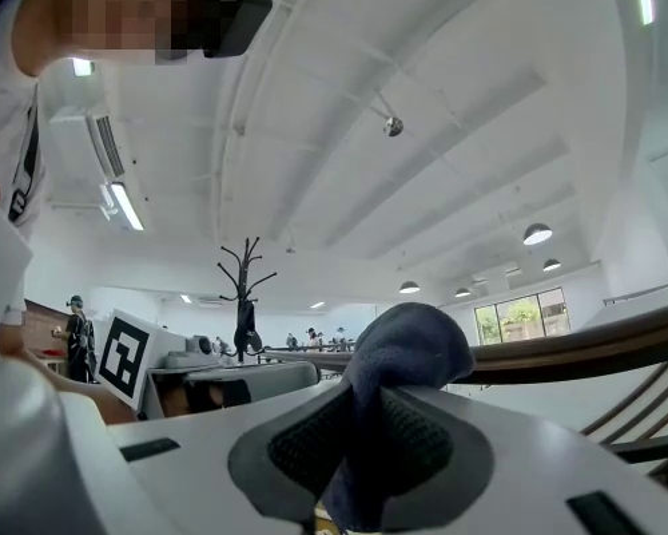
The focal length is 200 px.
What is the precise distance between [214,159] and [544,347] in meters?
4.11

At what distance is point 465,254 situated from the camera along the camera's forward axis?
5579mm

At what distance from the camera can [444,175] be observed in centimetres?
360.6

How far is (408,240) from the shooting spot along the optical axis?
17.666ft

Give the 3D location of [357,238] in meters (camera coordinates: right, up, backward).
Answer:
(0.647, 0.813, -5.621)

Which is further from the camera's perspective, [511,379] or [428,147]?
[428,147]

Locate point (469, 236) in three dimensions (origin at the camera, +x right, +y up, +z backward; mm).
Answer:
(3755, 940, -4864)

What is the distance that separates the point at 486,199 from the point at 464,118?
206.8cm

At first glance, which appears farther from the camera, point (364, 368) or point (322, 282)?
point (322, 282)

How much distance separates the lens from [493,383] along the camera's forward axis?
0.28 metres

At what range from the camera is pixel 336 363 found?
783 mm

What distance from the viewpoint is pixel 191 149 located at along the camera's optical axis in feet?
9.35

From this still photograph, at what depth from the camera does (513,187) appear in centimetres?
324.5

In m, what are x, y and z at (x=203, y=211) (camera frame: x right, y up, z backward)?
(-2.947, 1.263, -4.199)

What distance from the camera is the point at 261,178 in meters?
3.69

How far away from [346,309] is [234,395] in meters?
6.38

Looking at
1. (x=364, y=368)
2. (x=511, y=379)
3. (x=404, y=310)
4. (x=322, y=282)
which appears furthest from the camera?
(x=322, y=282)

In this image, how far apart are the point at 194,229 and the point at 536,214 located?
864.9 cm

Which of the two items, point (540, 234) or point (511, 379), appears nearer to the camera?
point (511, 379)

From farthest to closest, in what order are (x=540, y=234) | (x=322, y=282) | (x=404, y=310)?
(x=322, y=282)
(x=540, y=234)
(x=404, y=310)

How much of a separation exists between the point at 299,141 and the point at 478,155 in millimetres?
3269

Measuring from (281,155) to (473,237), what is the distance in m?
5.13

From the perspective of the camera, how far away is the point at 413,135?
9.659ft
